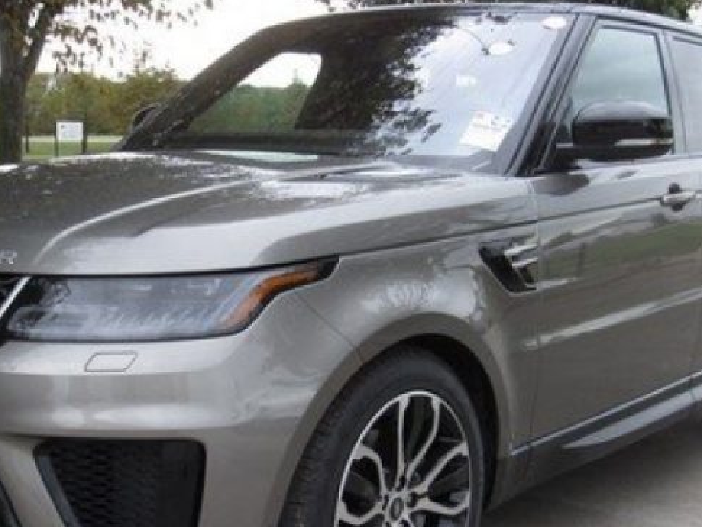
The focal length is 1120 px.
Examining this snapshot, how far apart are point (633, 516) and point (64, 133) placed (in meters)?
28.3

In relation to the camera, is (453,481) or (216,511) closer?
(216,511)

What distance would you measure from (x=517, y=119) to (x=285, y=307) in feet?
4.25

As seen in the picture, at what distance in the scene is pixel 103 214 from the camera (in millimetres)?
2773

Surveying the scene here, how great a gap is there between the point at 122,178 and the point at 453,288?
1.01 meters

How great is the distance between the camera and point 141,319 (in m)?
2.55

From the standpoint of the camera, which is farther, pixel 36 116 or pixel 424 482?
pixel 36 116

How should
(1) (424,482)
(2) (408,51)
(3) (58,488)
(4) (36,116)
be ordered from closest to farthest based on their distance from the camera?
1. (3) (58,488)
2. (1) (424,482)
3. (2) (408,51)
4. (4) (36,116)

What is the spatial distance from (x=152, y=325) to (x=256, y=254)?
0.29 meters

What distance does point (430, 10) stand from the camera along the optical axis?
4148 mm

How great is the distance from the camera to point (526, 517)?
425 cm

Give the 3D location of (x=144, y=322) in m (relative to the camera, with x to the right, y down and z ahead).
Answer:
(-0.47, 0.13, 2.55)

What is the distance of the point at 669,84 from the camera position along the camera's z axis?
4512mm

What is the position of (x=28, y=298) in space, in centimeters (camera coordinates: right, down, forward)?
(-75, 8, 258)

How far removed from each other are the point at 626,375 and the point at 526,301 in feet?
2.56

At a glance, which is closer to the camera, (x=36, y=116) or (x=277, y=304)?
(x=277, y=304)

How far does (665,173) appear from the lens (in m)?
4.18

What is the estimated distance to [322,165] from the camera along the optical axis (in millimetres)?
3438

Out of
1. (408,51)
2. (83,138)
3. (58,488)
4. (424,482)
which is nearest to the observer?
(58,488)

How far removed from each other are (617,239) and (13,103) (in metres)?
16.6

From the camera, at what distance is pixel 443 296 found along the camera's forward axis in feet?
9.98

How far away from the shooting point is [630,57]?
167 inches

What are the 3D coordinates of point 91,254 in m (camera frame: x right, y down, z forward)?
(-0.60, -0.02, 2.59)
